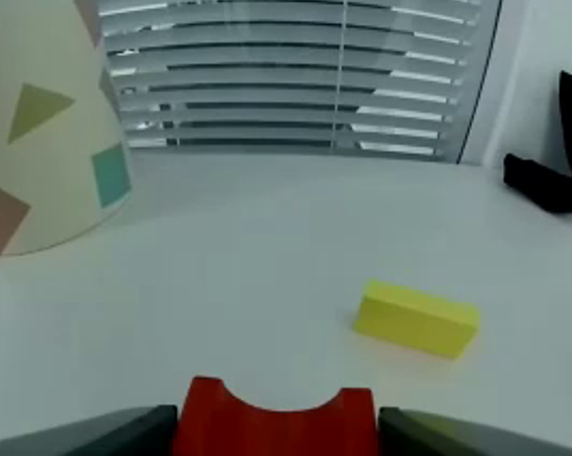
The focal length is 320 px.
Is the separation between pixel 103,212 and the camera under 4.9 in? no
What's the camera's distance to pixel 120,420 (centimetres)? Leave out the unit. 6.7
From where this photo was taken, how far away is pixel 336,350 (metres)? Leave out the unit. 0.163
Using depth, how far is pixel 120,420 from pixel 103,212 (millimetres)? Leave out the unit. 226
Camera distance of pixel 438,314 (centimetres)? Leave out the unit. 14.9
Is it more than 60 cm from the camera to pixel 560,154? no
